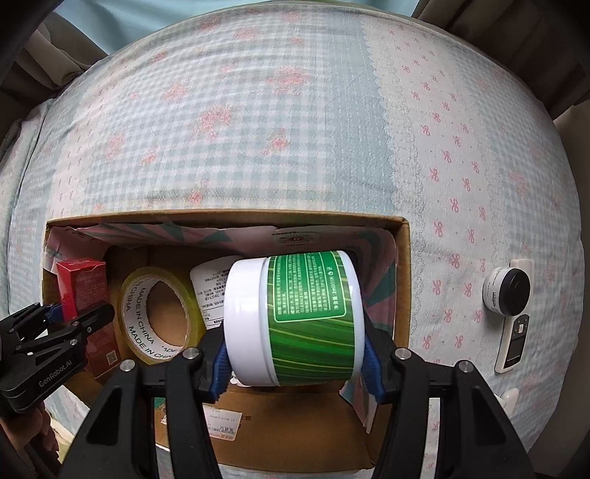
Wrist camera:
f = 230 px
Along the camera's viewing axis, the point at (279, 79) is 22.4 cm out.
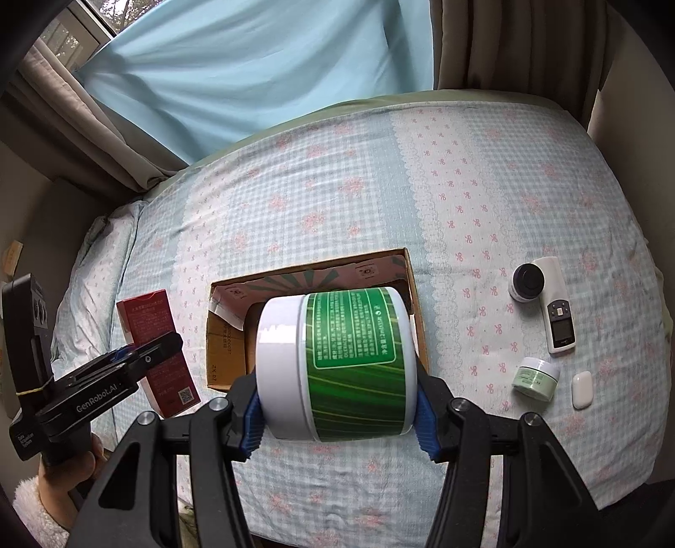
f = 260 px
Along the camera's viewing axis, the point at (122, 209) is 74.7 cm out.
